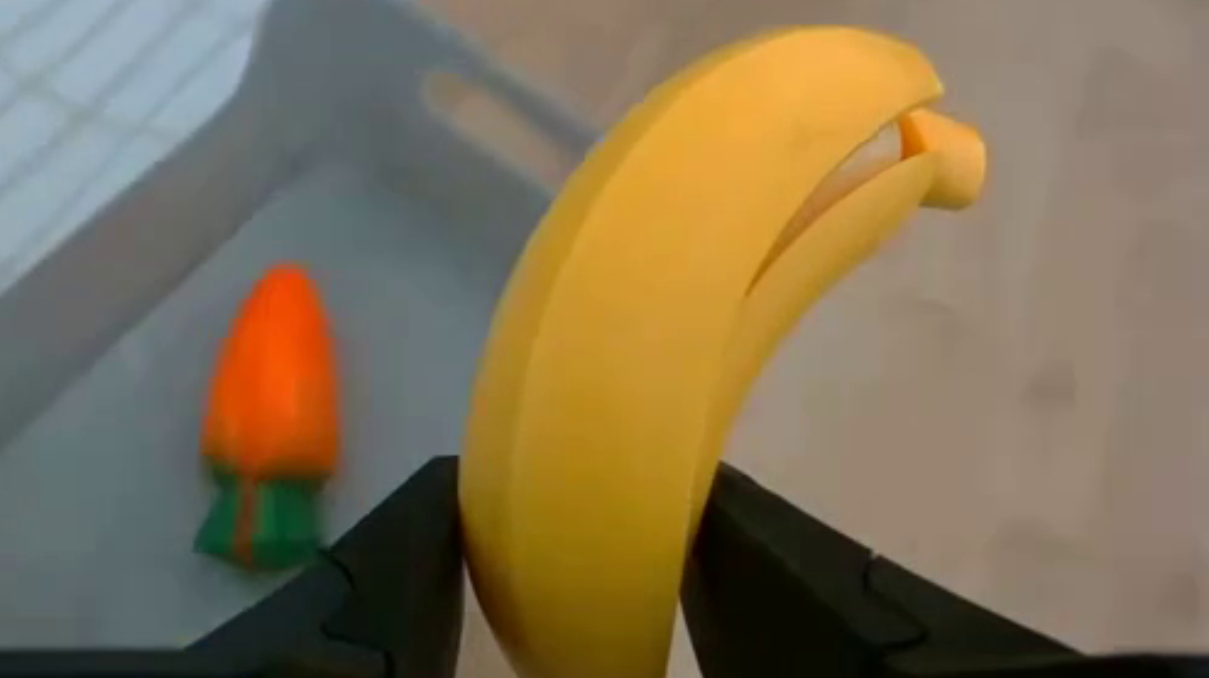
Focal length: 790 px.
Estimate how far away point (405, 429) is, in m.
0.252
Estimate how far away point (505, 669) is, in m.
0.232
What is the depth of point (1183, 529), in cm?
29.0
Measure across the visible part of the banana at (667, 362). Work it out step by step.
Physical size ≈ 8.0 cm
Edge pixels: (502, 645), (861, 32)
Size in the image = √((861 - 502)² + (645 - 32)²) = 710 px
